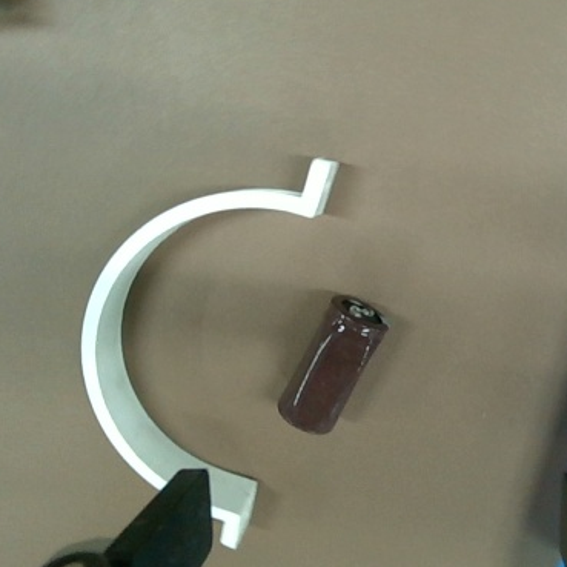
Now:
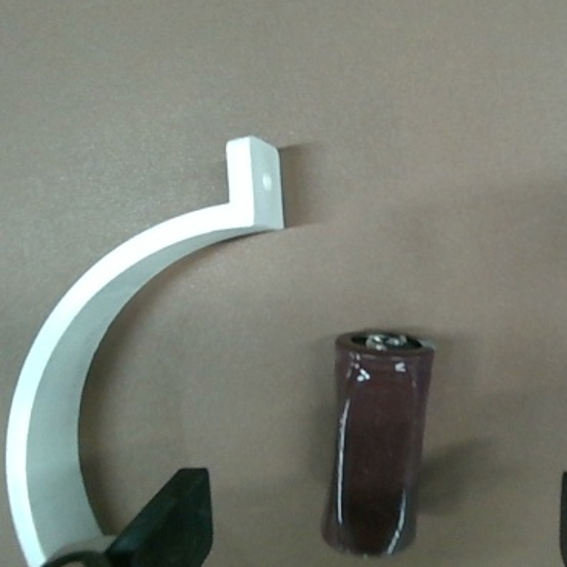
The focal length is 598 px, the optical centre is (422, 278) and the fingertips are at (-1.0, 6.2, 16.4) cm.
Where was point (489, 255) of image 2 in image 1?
[442, 281]
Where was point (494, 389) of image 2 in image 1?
[412, 359]
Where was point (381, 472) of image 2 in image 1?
[331, 387]
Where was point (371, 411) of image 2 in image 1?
[340, 350]
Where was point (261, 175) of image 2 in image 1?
[325, 185]
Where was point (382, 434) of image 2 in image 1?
[340, 365]
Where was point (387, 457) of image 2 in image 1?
[338, 380]
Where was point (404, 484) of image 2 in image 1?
[340, 399]
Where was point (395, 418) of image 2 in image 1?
[351, 359]
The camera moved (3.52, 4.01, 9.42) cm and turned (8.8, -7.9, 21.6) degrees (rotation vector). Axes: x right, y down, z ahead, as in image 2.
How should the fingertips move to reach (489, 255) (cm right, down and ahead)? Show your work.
In image 1: (442, 281)
Lens distortion: small
With the camera's turn undone = (442, 281) rotated by (-8.8, 7.9, -21.6) degrees = (541, 349)
Shift in y = 349 - 255 = 94 px
Pixels from centre = 349 - 278 = 71 px
Depth = (focal length · move down - pixels from centre · move ahead) / shift = (598 · 4.01 - 71 · 9.42) / 94 = (2397.98 - 668.82) / 94 = 1729.16 / 94 = 18.4 cm
Right of the camera = (x - centre x) · depth / focal length = (489 - 422) · 18.4 / 598 = 2.1 cm
Down from the camera = (y - centre y) · depth / focal length = (255 - 278) · 18.4 / 598 = -0.7 cm
From the fingertips = (right, down, depth) - fingertips = (2.1, -0.7, 18.4) - (-1.0, 6.2, 16.4) = (3.1, -6.9, 2.0) cm
Would the fingertips close on that exact spot? no
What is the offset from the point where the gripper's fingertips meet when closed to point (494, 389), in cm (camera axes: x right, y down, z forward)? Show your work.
In image 1: (412, 359)
Lens distortion: small
With the camera's turn undone = (412, 359) rotated by (-8.8, 7.9, -21.6) degrees = (544, 437)
Shift in x = 544 - 494 = 50 px
Pixels from centre = 544 - 422 = 122 px
Depth = (focal length · move right - pixels from centre · move ahead) / shift = (598 · 3.52 - 122 · 9.42) / 50 = (2104.96 - 1149.24) / 50 = 955.72 / 50 = 19.1 cm
Right of the camera = (x - centre x) · depth / focal length = (494 - 422) · 19.1 / 598 = 2.3 cm
Down from the camera = (y - centre y) · depth / focal length = (389 - 278) · 19.1 / 598 = 3.5 cm
From the fingertips = (right, down, depth) - fingertips = (2.3, 3.5, 19.1) - (-1.0, 6.2, 16.4) = (3.3, -2.7, 2.7) cm
Would the fingertips close on that exact spot? no
